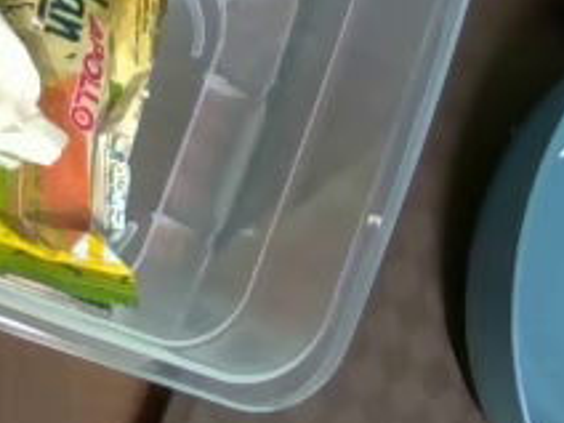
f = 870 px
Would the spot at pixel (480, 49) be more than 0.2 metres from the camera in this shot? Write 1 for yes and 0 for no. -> 1
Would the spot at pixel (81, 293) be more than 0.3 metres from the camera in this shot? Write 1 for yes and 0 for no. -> 0
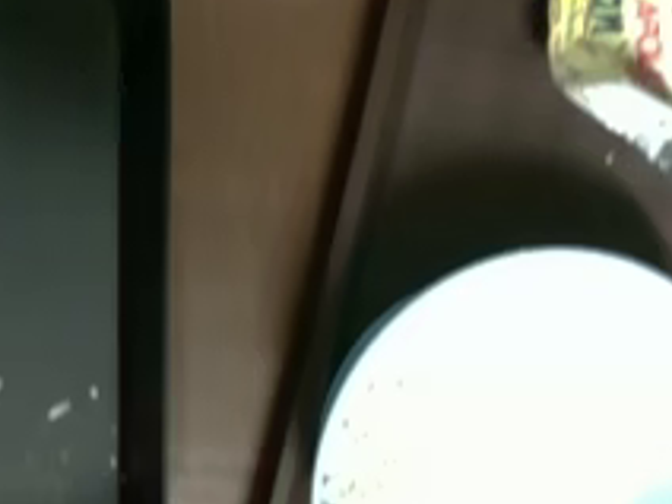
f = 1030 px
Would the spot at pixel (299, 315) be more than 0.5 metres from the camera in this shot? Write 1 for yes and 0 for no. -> 0
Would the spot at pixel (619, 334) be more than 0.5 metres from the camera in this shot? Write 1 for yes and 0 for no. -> 0
